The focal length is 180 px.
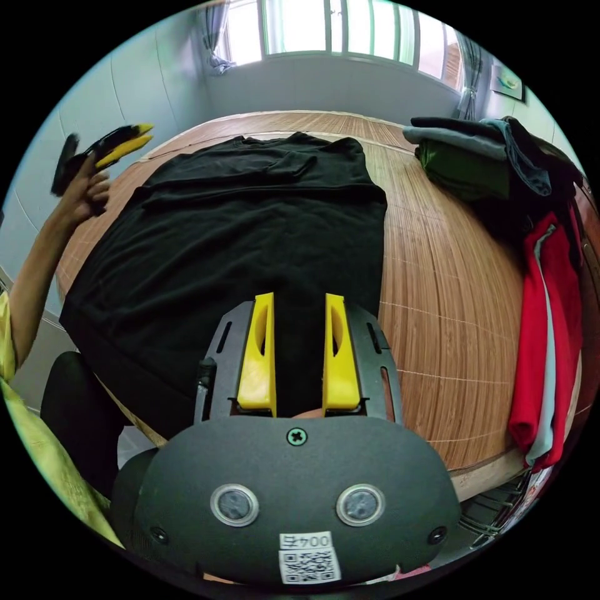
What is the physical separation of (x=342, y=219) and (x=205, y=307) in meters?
0.225

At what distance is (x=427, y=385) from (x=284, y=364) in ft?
0.504

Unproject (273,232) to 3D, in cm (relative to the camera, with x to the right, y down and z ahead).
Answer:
(-3.5, -10.3, 23.3)

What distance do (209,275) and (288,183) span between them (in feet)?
0.740

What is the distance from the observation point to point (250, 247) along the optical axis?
8.82 inches

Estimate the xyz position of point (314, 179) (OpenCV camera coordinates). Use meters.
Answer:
(0.031, -0.242, 0.287)

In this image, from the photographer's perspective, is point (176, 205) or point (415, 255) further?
point (176, 205)

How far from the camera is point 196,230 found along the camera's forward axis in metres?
0.240

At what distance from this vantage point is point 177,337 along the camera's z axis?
168 mm

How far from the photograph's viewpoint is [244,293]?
19.4 cm

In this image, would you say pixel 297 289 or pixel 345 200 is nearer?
pixel 297 289

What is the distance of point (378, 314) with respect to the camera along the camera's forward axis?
0.184m

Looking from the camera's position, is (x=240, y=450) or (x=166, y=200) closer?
(x=240, y=450)

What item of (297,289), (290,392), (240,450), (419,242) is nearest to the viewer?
(240,450)

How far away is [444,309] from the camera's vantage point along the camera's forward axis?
0.589ft

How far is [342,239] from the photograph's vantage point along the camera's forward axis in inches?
8.83

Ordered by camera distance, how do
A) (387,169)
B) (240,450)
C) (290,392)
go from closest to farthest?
(240,450)
(290,392)
(387,169)

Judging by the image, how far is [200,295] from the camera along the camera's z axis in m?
0.191

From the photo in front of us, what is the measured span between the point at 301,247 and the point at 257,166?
0.262 meters

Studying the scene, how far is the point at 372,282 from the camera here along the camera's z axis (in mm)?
198

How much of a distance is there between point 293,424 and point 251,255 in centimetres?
20.6

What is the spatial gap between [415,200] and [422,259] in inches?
7.03

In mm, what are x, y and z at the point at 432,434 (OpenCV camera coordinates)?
(141, 135, 120)
